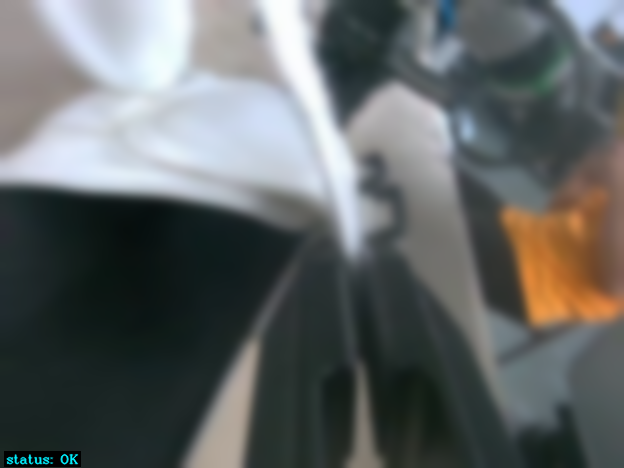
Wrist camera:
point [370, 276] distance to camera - 7.2cm
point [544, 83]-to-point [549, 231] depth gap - 64.3cm
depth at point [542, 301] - 89.5cm
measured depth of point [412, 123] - 41.7cm
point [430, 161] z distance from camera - 39.5cm
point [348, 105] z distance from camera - 21.8cm
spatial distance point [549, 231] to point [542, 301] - 16.9cm
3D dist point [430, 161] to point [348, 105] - 20.4cm
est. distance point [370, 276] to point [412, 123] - 37.9cm
